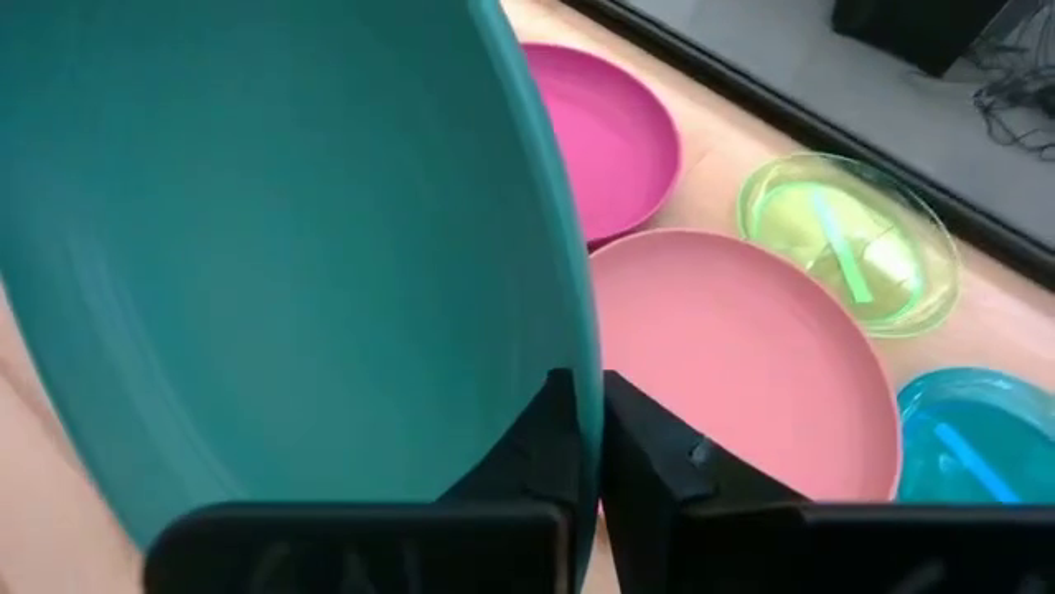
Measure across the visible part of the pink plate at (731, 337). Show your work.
Physical size ≈ 18.8 cm
Edge pixels: (596, 252), (899, 447)
Size in the image = √((899 - 596)² + (447 - 252)²) = 360 px
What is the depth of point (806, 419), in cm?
30.4
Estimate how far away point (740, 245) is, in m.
0.326
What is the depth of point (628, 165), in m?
0.381
